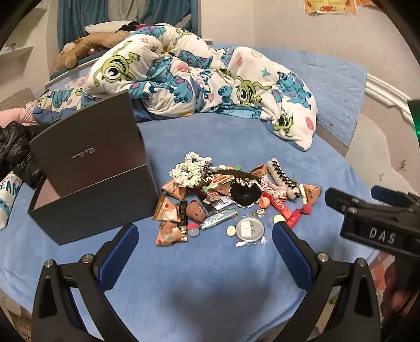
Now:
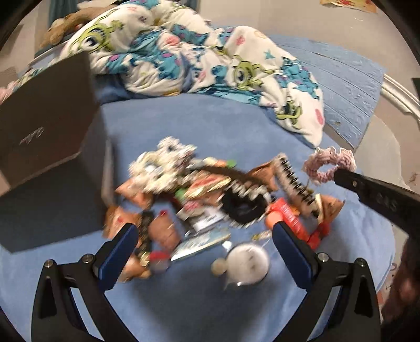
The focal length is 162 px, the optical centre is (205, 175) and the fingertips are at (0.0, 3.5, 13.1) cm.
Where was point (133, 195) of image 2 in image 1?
[173, 190]
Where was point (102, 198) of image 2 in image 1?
[155, 192]
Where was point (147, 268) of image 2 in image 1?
[185, 235]
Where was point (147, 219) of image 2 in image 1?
[183, 205]
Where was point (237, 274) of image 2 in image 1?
[243, 235]
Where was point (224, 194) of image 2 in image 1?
[232, 187]
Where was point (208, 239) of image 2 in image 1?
[223, 215]
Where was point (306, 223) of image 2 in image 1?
[291, 203]
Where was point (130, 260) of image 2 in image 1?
[175, 228]
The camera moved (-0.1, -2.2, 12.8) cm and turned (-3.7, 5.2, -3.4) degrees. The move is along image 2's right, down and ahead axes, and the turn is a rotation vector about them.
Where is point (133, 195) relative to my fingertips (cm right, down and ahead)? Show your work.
Same point in image 1: (173, 190)
Lens distortion: too large to triangulate
Depth ≈ 21.3 cm
Right of the camera ≈ -10.4 cm
Down from the camera ≈ 2.8 cm
From the fingertips = (right, down, depth) - fingertips = (-10.4, 2.8, 21.3) - (0.0, 3.5, 13.1) = (-10.4, -0.7, 8.2) cm
Between the fingers? no
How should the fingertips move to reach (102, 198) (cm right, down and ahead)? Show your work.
Same point in image 1: (155, 192)
Lens distortion: too large to triangulate
Depth ≈ 16.0 cm
Right of the camera ≈ -12.2 cm
Down from the camera ≈ 2.6 cm
From the fingertips = (right, down, depth) - fingertips = (-12.2, 2.6, 16.0) - (0.0, 3.5, 13.1) = (-12.2, -0.9, 2.9) cm
Between the fingers? no
